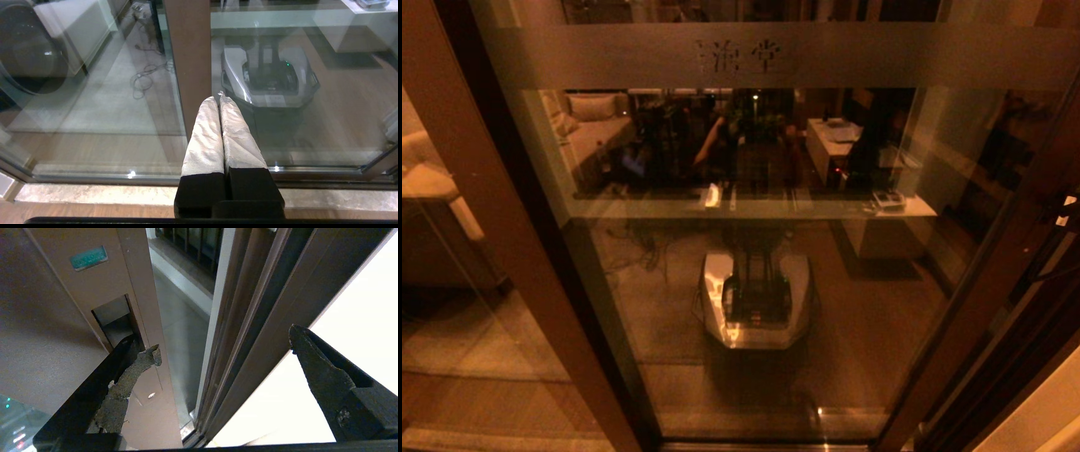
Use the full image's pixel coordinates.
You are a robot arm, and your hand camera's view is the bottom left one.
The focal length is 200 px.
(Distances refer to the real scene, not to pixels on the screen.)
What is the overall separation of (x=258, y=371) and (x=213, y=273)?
101.4 centimetres

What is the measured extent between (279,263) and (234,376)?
268 millimetres

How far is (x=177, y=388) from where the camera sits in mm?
1211

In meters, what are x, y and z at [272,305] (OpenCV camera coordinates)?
(0.085, -0.041, 0.237)

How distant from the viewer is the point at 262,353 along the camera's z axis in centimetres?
30.6

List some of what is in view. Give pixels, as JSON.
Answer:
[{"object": "cream wall", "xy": [348, 321]}, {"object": "fixed brown jamb", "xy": [264, 306]}]

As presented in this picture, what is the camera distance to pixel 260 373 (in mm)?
350

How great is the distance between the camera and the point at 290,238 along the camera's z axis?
17.3 centimetres

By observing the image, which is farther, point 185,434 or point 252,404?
point 185,434

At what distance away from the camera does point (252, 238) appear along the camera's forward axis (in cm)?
18.7

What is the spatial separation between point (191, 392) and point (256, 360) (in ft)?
3.088

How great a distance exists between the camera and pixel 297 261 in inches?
7.24

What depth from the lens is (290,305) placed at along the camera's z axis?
0.221 metres

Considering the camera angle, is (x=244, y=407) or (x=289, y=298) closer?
(x=289, y=298)

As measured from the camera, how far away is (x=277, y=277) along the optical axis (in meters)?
0.204

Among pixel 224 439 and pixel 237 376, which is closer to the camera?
pixel 237 376

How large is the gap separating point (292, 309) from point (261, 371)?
149mm

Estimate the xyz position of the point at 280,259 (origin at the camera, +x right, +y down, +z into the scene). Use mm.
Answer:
(74, -76, 187)
